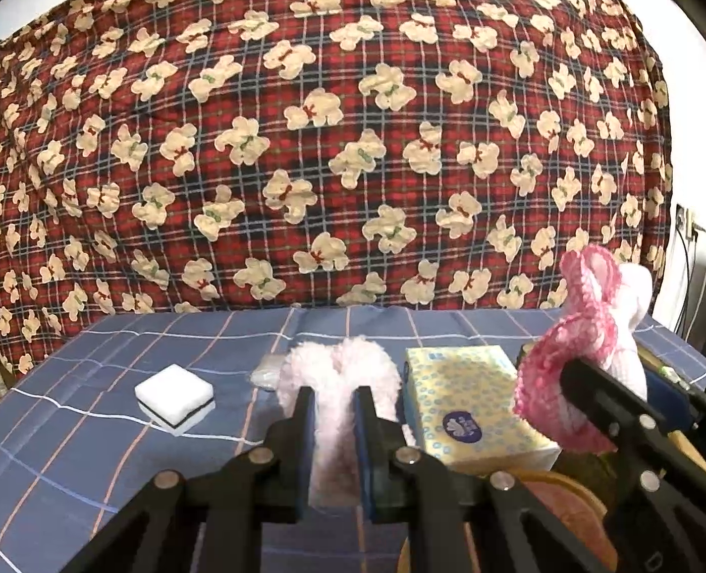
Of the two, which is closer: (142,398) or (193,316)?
(142,398)

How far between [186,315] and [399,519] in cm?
47.1

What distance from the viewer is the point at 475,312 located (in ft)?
1.540

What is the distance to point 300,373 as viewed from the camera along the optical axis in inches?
4.91

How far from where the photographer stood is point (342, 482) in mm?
102

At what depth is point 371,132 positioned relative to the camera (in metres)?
0.379

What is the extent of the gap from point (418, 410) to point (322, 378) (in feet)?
0.307

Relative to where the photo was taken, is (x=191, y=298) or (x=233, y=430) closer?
(x=233, y=430)

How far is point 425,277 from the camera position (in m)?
0.474

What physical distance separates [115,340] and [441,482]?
1.543ft

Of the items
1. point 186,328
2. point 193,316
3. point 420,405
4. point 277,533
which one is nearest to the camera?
point 277,533

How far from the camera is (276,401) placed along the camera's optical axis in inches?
10.09

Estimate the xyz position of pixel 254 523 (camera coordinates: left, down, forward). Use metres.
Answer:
(0.021, 0.052, 0.051)

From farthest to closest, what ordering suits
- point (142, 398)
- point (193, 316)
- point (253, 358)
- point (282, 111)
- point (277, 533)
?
point (193, 316)
point (282, 111)
point (253, 358)
point (142, 398)
point (277, 533)

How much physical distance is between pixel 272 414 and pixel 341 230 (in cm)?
27.0

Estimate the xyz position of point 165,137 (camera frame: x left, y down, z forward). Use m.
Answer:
(0.265, -0.226, 0.350)

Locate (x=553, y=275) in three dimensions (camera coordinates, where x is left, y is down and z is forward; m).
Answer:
(-0.377, -0.030, 0.493)

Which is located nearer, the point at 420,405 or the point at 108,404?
the point at 420,405

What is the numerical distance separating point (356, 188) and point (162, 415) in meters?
0.353

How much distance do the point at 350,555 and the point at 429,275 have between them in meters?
0.405

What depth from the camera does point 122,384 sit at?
0.255 m

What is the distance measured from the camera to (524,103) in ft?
1.263

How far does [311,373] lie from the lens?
123 millimetres
